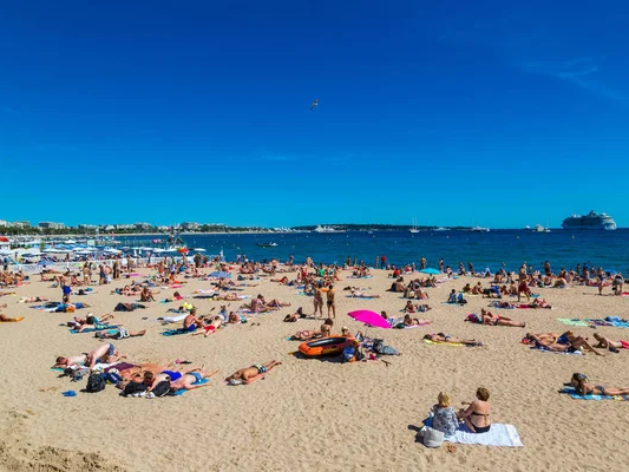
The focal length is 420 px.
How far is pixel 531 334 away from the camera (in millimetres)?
11185

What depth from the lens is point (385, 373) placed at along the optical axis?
29.5ft

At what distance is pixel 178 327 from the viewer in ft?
43.8

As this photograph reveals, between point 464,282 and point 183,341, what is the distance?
18.1m

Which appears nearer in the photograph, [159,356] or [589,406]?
[589,406]

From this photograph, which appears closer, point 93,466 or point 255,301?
point 93,466

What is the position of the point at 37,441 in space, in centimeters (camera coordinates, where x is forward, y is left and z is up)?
(612, 397, -296)

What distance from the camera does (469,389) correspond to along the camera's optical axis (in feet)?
26.5

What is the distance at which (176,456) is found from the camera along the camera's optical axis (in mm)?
5833

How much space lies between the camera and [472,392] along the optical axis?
7.98 metres

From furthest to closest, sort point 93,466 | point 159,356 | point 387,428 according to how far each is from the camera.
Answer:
point 159,356
point 387,428
point 93,466

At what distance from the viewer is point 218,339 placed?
39.2 feet

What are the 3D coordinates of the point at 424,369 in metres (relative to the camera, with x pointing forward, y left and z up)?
(9.20, -2.39, -2.92)

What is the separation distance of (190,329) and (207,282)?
41.0ft

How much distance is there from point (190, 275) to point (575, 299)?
71.3ft

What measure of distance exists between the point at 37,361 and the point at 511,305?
15696 millimetres

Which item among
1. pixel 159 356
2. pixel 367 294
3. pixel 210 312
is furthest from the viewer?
pixel 367 294

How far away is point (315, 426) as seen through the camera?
21.9ft

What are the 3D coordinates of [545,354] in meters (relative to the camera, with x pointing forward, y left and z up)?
(10.16, -5.57, -2.86)

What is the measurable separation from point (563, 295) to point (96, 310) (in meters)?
19.9

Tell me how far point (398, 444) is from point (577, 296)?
54.5 ft

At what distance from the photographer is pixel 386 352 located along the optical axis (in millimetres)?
10115

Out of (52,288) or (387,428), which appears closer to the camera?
(387,428)
